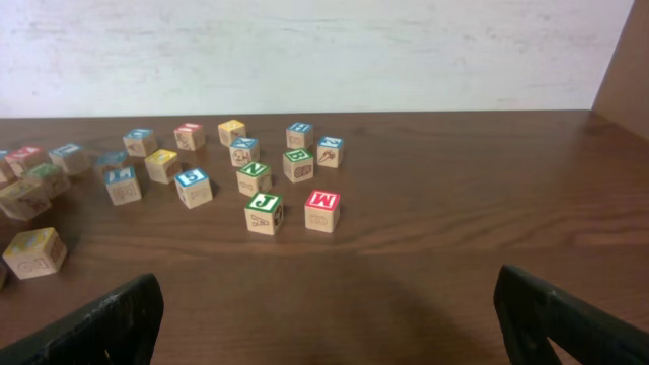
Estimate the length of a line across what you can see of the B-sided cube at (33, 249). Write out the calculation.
Real size ≈ 4.0 cm
Edge pixels: (30, 231), (39, 275)
Size in the image = √((39 - 30)² + (275 - 231)²) = 45 px
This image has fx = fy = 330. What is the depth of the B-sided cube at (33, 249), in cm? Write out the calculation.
Depth = focal length · real size / size in the image = 330 · 4.0 / 45 = 29.3 cm
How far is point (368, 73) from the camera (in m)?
0.583
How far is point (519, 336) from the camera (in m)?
0.085
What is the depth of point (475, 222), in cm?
35.7
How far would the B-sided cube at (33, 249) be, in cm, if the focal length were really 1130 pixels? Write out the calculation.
Depth = focal length · real size / size in the image = 1130 · 4.0 / 45 = 100.4 cm
